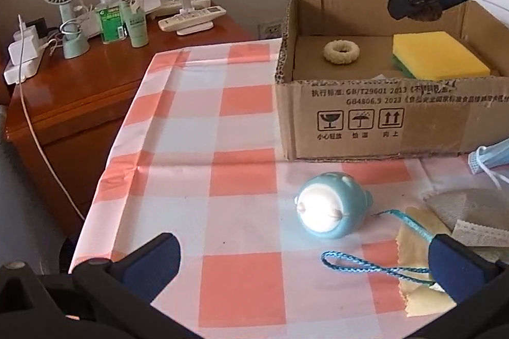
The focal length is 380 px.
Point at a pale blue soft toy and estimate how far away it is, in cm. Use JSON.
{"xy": [332, 205], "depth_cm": 24.0}
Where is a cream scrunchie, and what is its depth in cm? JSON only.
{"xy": [341, 52], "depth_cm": 45.1}
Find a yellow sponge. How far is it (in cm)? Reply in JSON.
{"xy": [439, 55], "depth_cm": 37.4}
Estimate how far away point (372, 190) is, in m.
0.30
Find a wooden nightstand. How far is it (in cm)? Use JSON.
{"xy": [103, 79], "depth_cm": 57.4}
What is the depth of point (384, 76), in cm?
41.1
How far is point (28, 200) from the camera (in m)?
0.53
